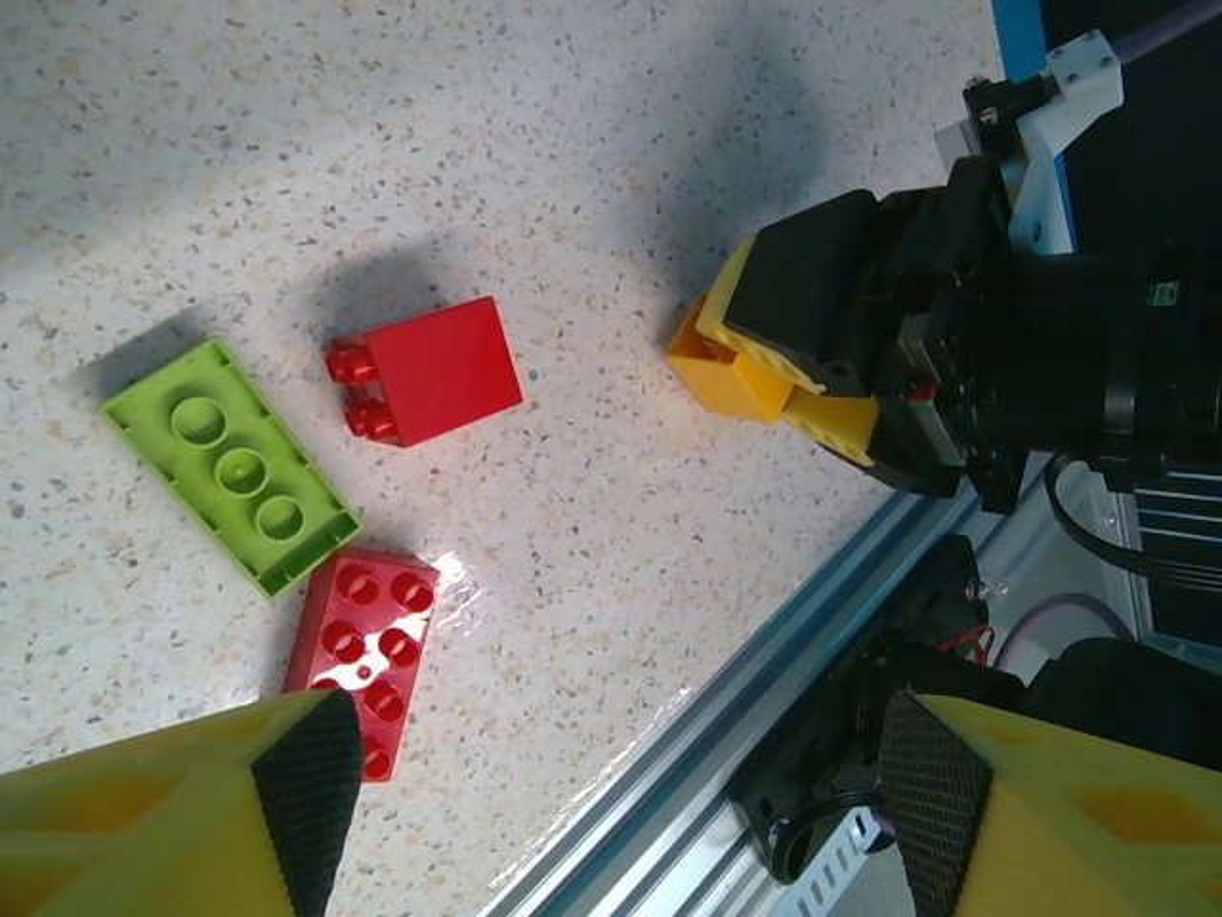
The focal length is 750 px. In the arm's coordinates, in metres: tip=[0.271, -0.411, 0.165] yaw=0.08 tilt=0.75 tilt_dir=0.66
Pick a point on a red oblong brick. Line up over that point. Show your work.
Red oblong brick: pixel (365, 640)
Where the gripper would land: (313, 547)
Gap right in the image ≈ 0.010 m
Gap up in the image ≈ -0.026 m
Image right, in the arm's axes = (cos(yaw), sin(yaw)) = (cos(0.08), sin(0.08)) = (0.997, 0.080)
Image up, in the arm's axes = (-sin(yaw), cos(yaw)) = (-0.080, 0.997)
Move = gap right · image right + gap up · image up = 0.010 · (0.997, 0.080) + (-0.026) · (-0.080, 0.997) = (0.012, -0.025) m
Target = tip + move = (0.271, -0.411) + (0.012, -0.025) = (0.283, -0.436) m
Distance to move = √(0.012² + (-0.025)²) = 0.028 m
Lined up before moving (within 0.02 m)? 0.028 ≥ 0.02, so no
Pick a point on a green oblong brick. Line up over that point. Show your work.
Green oblong brick: pixel (231, 465)
Where the gripper would land: (313, 547)
Gap right in the image ≈ -0.019 m
Gap up in the image ≈ 0.024 m
Image right, in the arm's axes = (cos(yaw), sin(yaw)) = (cos(0.08), sin(0.08)) = (0.997, 0.080)
Image up, in the arm's axes = (-sin(yaw), cos(yaw)) = (-0.080, 0.997)
Move = gap right · image right + gap up · image up = -0.019 · (0.997, 0.080) + 0.024 · (-0.080, 0.997) = (-0.021, 0.022) m
Target = tip + move = (0.271, -0.411) + (-0.021, 0.022) = (0.250, -0.389) m
Distance to move = √((-0.021)² + 0.022²) = 0.030 m
Lined up before moving (within 0.02 m)? 0.030 ≥ 0.02, so no
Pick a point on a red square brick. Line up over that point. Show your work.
Red square brick: pixel (430, 369)
Where the gripper would land: (313, 547)
Gap right in the image ≈ 0.026 m
Gap up in the image ≈ 0.048 m
Image right, in the arm's axes = (cos(yaw), sin(yaw)) = (cos(0.08), sin(0.08)) = (0.997, 0.080)
Image up, in the arm's axes = (-sin(yaw), cos(yaw)) = (-0.080, 0.997)
Move = gap right · image right + gap up · image up = 0.026 · (0.997, 0.080) + 0.048 · (-0.080, 0.997) = (0.022, 0.050) m
Target = tip + move = (0.271, -0.411) + (0.022, 0.050) = (0.293, -0.361) m
Distance to move = √(0.022² + 0.050²) = 0.055 m
Lined up before moving (within 0.02 m)? 0.055 ≥ 0.02, so no
